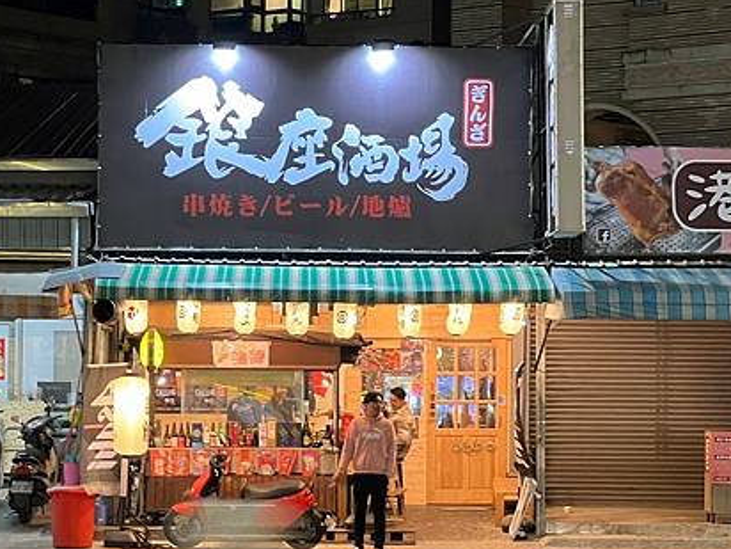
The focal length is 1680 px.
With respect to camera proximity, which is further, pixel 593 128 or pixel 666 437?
pixel 593 128

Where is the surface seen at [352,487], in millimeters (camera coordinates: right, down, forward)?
(-163, 2609, 20640)

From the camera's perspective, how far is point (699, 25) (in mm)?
29981

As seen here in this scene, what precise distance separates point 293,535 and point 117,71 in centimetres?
656

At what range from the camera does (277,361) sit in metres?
21.9

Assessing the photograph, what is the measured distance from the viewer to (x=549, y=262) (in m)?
22.1

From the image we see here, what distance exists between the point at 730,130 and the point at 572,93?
29.4 feet

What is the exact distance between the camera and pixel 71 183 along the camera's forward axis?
2573 centimetres

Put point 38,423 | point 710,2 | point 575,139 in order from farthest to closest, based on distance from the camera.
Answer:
point 710,2
point 38,423
point 575,139

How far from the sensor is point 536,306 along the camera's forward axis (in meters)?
22.3

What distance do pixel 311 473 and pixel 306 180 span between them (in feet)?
12.5

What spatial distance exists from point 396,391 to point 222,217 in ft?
11.7

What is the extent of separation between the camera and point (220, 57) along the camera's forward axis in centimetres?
2219

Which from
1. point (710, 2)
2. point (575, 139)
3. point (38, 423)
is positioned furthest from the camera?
point (710, 2)

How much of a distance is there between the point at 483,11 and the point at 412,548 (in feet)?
43.9

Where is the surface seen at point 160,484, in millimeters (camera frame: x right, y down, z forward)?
(-2641, 2698, 21669)

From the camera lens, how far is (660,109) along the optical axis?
30.1 meters

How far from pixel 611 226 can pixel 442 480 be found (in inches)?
204

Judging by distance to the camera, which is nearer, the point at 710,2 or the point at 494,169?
the point at 494,169

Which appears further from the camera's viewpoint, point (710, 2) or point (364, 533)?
point (710, 2)

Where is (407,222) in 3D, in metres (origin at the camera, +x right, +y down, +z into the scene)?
(0.55, -0.68, 22.13)

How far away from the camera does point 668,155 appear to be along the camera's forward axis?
2231 cm

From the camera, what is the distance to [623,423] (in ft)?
76.8
